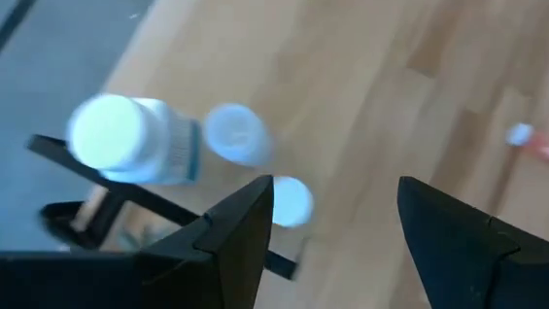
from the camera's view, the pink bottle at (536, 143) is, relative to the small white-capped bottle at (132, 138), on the right.
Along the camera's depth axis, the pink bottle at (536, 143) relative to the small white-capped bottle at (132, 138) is farther.
